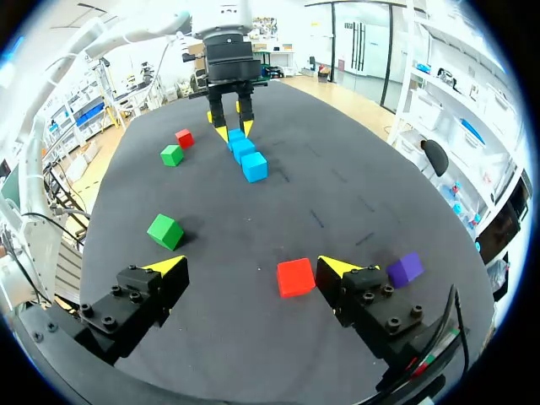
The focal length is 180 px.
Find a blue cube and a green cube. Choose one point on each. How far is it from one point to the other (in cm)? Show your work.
Blue cube: at (254, 162), depth ≈ 25.5 cm
Green cube: at (164, 229), depth ≈ 18.6 cm
Difference across the image ≈ 13.7 cm
Depth difference = 25.5 - 18.6 = 6.9 cm
Straight-line distance = sqrt(difference across the image^2 + depth difference^2) = sqrt(13.7^2 + 6.9^2) = 15.3 cm
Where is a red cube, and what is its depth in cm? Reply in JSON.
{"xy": [295, 274], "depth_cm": 14.7}
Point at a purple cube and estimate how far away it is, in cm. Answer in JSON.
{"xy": [403, 269], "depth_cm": 13.3}
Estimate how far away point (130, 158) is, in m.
0.357
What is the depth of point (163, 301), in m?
0.066
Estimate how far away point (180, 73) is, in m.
2.800
